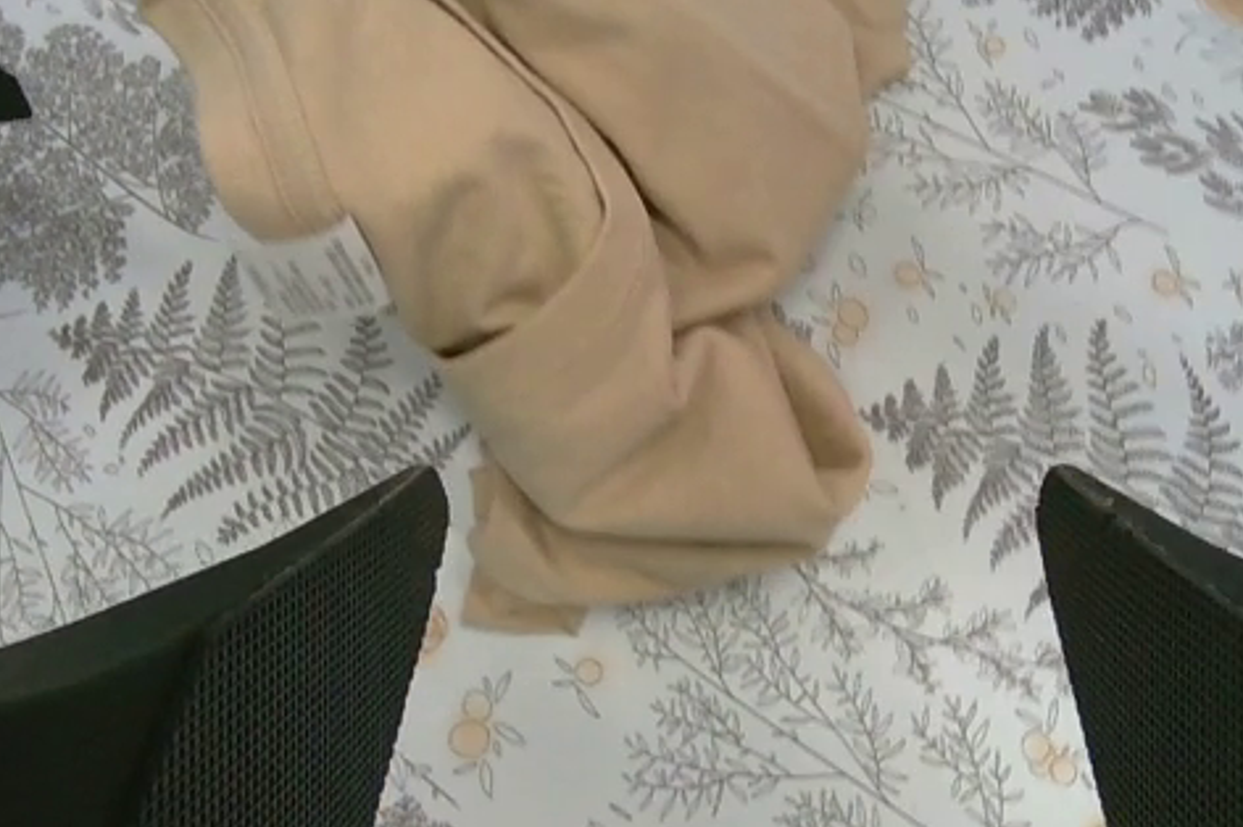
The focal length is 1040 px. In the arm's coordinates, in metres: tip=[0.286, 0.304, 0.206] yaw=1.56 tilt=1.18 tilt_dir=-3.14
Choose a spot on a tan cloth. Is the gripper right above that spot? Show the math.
Tan cloth: pixel (575, 104)
Going straight down, the gripper lands at: (771, 601)
Gap right in the picture ≈ -0.052 m
Gap up in the picture ≈ 0.130 m
Picture right, in the arm's axes = (cos(yaw), sin(yaw)) = (cos(1.56), sin(1.56)) = (0.011, 1.000)
Picture up, in the arm's axes = (-sin(yaw), cos(yaw)) = (-1.000, 0.011)
Move = gap right × picture right + gap up × picture up = -0.052 × (0.011, 1.000) + 0.130 × (-1.000, 0.011) = (-0.131, -0.051) m
Target = tip + move = (0.286, 0.304) + (-0.131, -0.051) = (0.155, 0.253) m
Length of the move = √((-0.131)² + (-0.051)²) = 0.141 m
Lined up (within 0.02 m)? 0.141 ≥ 0.02, so no
